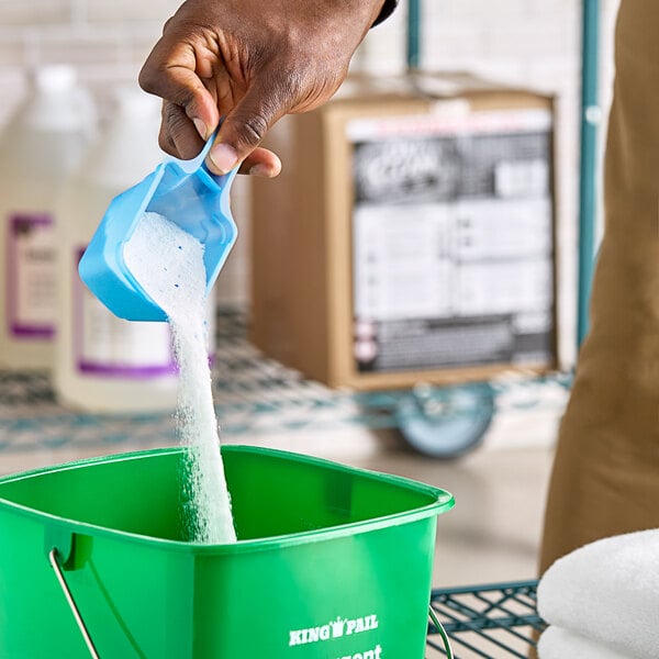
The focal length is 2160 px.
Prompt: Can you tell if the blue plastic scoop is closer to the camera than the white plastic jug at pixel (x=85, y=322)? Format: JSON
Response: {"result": true}

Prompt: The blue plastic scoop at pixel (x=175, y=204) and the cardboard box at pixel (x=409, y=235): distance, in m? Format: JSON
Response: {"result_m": 1.27}

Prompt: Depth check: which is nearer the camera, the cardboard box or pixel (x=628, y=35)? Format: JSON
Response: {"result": "pixel (x=628, y=35)"}

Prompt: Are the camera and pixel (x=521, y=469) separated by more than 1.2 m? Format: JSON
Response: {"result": true}

